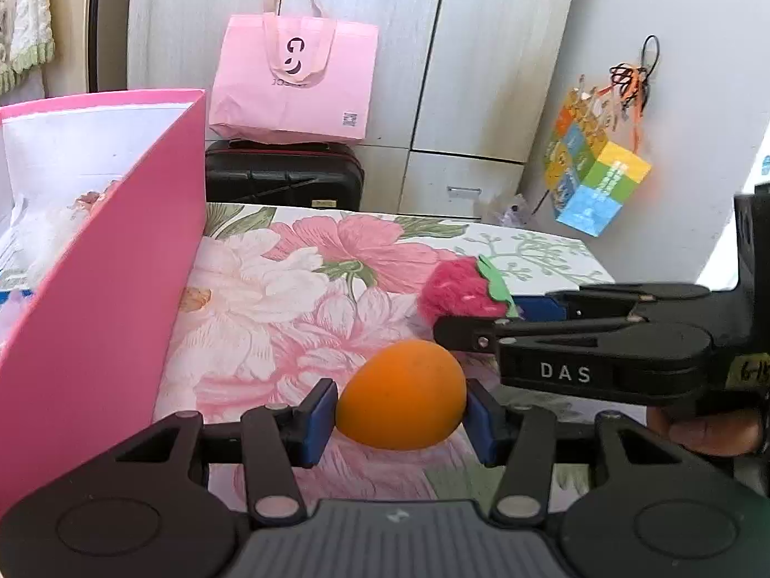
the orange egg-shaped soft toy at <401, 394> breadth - 1.6 in.
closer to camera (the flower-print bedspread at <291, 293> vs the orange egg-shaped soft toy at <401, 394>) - The orange egg-shaped soft toy.
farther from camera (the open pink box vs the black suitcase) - The black suitcase.
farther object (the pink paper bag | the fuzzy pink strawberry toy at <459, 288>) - The pink paper bag.
